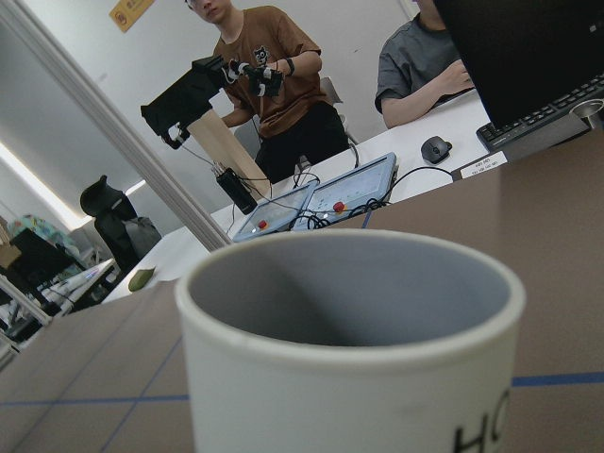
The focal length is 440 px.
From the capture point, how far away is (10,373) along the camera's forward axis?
157.2 cm

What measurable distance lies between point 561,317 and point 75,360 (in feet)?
4.113

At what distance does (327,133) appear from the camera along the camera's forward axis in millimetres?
1969

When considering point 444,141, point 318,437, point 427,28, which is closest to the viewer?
point 318,437

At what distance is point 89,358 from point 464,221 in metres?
1.047

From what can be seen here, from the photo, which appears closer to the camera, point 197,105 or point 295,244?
point 295,244

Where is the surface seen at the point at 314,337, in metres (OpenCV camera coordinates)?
(0.004, 0.040, 0.156)

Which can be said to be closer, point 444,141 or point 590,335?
point 590,335

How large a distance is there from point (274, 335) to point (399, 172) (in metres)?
1.077

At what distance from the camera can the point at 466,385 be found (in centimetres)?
8.0

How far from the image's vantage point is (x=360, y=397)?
3.01 inches

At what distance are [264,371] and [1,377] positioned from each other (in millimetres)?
1967

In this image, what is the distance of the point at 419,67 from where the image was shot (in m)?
1.466

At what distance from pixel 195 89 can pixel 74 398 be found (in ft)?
3.469

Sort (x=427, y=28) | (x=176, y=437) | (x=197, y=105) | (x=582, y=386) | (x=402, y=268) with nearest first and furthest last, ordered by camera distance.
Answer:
(x=402, y=268) → (x=582, y=386) → (x=176, y=437) → (x=427, y=28) → (x=197, y=105)

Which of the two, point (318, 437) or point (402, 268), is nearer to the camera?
point (318, 437)

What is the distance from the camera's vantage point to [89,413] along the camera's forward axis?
0.901 meters

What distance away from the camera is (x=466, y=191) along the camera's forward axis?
2.314 ft

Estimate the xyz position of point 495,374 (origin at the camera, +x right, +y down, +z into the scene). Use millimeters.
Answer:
(38, 29, 86)

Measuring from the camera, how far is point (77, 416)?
3.031ft

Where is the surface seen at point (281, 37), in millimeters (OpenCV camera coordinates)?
(-95, -833, 1934)

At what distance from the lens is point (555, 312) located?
17.08 inches

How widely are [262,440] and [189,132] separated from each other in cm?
174.1
